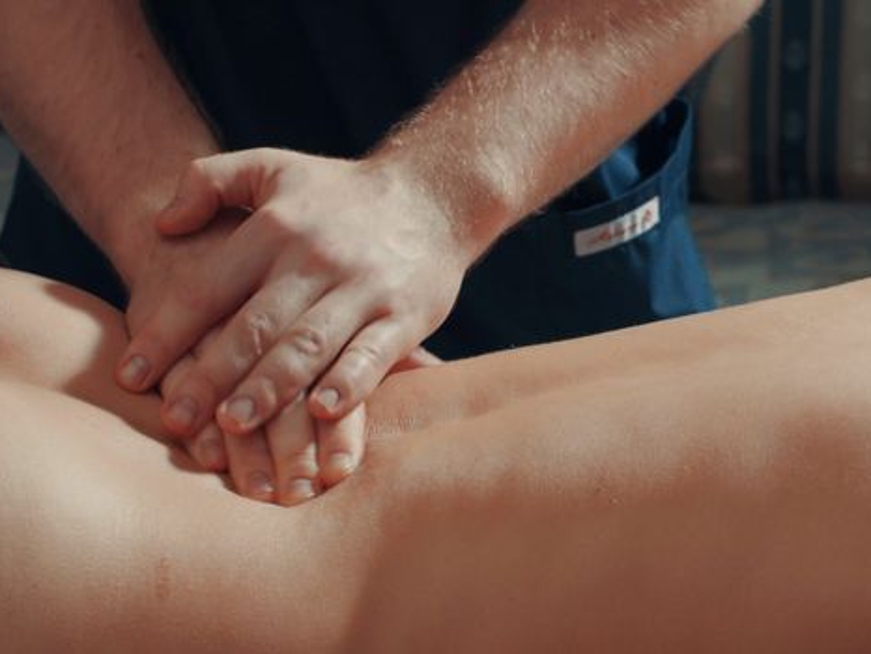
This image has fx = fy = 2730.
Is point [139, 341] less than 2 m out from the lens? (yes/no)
yes

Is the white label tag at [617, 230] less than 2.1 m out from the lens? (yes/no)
yes

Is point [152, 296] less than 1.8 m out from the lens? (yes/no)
yes

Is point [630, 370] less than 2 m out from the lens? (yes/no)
yes

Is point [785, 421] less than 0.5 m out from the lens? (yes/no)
no

